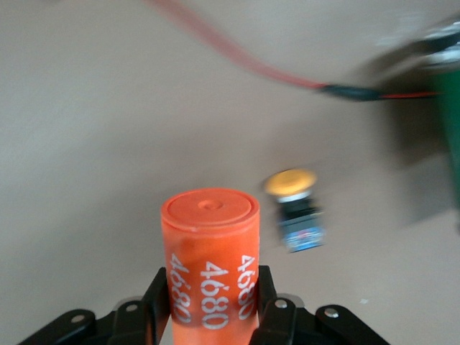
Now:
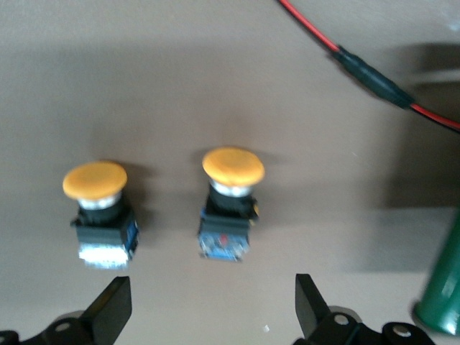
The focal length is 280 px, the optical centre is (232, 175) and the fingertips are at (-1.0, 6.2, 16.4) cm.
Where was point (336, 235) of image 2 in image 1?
[382, 202]
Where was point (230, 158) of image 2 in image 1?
[285, 178]
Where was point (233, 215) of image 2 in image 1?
[303, 213]
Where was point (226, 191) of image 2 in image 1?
[293, 198]
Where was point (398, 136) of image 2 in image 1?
[385, 116]
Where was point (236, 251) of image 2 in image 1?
[314, 238]
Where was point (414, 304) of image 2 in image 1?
[458, 224]
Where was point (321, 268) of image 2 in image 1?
[383, 231]
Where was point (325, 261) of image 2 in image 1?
[384, 225]
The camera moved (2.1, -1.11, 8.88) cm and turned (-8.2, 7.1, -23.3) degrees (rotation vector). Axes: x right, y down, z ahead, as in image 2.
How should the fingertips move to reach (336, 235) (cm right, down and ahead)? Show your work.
Match in image 1: (382, 202)
Lens distortion: small
Without the rotation = (382, 202) rotated by (8.2, -7.1, 23.3) degrees = (325, 209)
Disparity in y = 209 - 235 = -26 px
Pixels from centre = 209 - 175 = 34 px
Depth = (focal length * move down - pixels from centre * move ahead) / disparity = (280 * (-1.11) - 34 * 8.88) / (-26) = (-310.8 - 301.92) / (-26) = -612.72 / (-26) = 23.6 cm
Right of the camera = (x - centre x) * depth / focal length = (336 - 232) * 23.6 / 280 = 8.8 cm
Down from the camera = (y - centre y) * depth / focal length = (235 - 175) * 23.6 / 280 = 5.1 cm
Offset = (right, down, depth) - fingertips = (8.8, 5.1, 23.6) - (-1.0, 6.2, 16.4) = (9.8, -1.1, 7.2) cm
Between the fingers? no
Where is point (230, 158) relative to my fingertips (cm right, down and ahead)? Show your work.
Match in image 1: (285, 178)
Lens distortion: small
Without the rotation = (285, 178) rotated by (8.2, -7.1, 23.3) degrees = (253, 153)
Disparity in x = 253 - 230 = 23 px
Pixels from centre = 253 - 232 = 21 px
Depth = (focal length * move right - pixels from centre * move ahead) / disparity = (280 * 2.1 - 21 * 8.88) / 23 = (588 - 186.48) / 23 = 401.52 / 23 = 17.5 cm
Right of the camera = (x - centre x) * depth / focal length = (230 - 232) * 17.5 / 280 = -0.1 cm
Down from the camera = (y - centre y) * depth / focal length = (158 - 175) * 17.5 / 280 = -1.1 cm
Offset = (right, down, depth) - fingertips = (-0.1, -1.1, 17.5) - (-1.0, 6.2, 16.4) = (0.9, -7.3, 1.1) cm
Between the fingers? no
